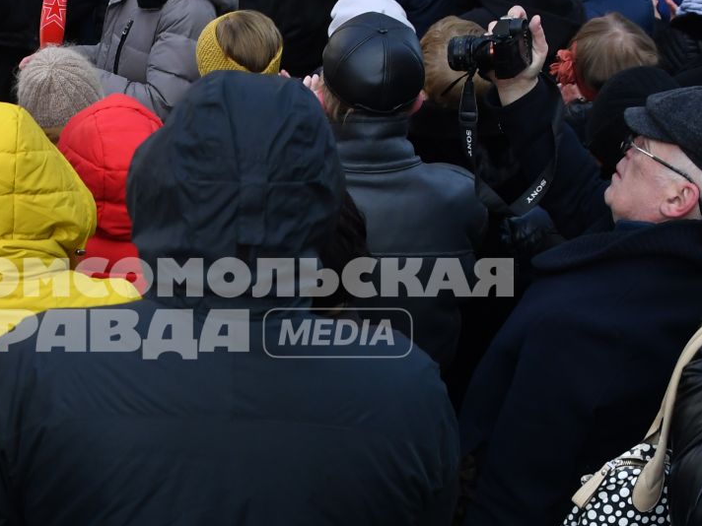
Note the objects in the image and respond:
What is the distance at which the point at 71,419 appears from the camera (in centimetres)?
190

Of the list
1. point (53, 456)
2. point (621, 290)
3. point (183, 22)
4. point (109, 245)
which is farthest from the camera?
point (183, 22)

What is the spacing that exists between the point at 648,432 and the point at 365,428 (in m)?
0.73

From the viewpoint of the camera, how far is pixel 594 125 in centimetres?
353

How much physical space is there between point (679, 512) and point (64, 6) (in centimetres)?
355

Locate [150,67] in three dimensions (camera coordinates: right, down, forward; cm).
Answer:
(-68, -66, 453)

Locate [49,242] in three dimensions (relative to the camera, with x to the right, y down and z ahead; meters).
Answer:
(-0.56, -0.04, 2.46)

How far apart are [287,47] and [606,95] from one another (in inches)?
63.8

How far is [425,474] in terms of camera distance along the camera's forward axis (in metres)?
2.07

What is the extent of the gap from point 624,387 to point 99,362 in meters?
1.14

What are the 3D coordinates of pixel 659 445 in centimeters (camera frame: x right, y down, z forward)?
(51, 31, 239)

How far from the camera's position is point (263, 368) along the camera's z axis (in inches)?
76.9

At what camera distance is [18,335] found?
79.7 inches

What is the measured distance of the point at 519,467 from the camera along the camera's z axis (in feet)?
8.86

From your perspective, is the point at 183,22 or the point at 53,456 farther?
the point at 183,22

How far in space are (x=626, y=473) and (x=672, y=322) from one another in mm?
344

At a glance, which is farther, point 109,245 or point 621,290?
point 109,245

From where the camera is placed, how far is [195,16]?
458cm

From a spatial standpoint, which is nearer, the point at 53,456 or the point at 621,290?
the point at 53,456

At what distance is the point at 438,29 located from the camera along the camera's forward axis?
3924 mm

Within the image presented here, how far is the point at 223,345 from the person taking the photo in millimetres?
1946

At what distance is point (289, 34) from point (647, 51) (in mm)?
1318

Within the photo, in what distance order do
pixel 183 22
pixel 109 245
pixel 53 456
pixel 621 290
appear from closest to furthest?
pixel 53 456
pixel 621 290
pixel 109 245
pixel 183 22
